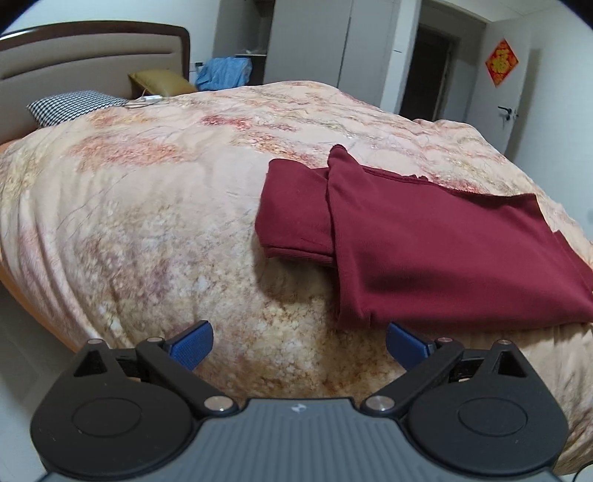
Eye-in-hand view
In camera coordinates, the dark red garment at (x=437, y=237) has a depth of 8 inches.
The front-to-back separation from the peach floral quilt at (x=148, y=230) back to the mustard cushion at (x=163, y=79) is 43 inches.
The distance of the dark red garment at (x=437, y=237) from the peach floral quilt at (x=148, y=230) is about 10 inches.
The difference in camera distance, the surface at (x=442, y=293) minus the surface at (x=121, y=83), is -37 inches.
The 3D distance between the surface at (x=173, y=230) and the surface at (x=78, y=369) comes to 7 inches.
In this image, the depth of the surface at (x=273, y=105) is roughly 34 inches.
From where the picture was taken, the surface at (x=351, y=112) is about 43 inches away.
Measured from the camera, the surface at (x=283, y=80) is 102 inches away.
